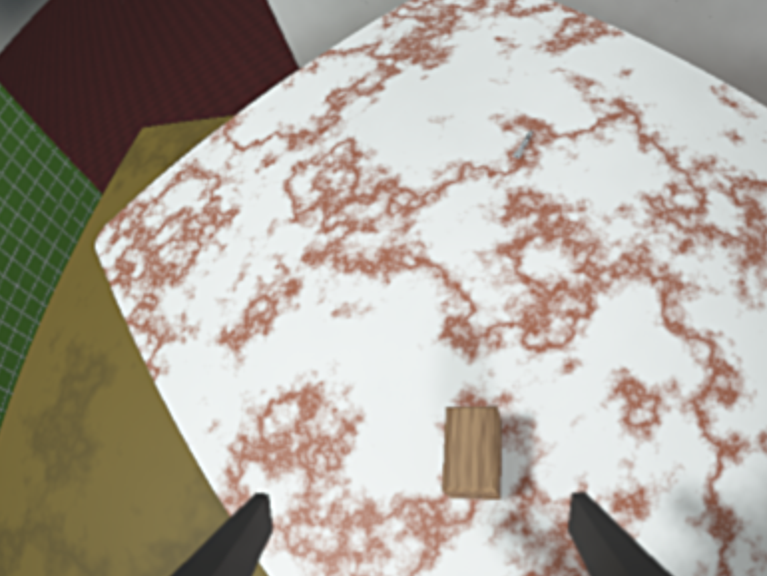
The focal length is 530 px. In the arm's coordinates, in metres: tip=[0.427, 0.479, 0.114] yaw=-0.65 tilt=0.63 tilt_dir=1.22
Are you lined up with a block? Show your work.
Block: pixel (473, 453)
Where the gripper would land if lowered straight down: (468, 535)
Gap right in the picture ~ 0.007 m
Gap up in the picture ~ 0.030 m
Picture right, in the arm's axes = (cos(yaw), sin(yaw)) = (cos(-0.65), sin(-0.65)) = (0.796, -0.605)
Picture up, in the arm's axes = (-sin(yaw), cos(yaw)) = (0.605, 0.796)
Move = gap right * picture right + gap up * picture up = 0.007 * (0.796, -0.605) + 0.030 * (0.605, 0.796) = (0.024, 0.020) m
New position = tip + move = (0.427, 0.479) + (0.024, 0.020) = (0.451, 0.499) m
Length of the move = sqrt(0.024**2 + 0.020**2) = 0.031 m
Lined up (within 0.02 m)? 0.031 >= 0.02, so no
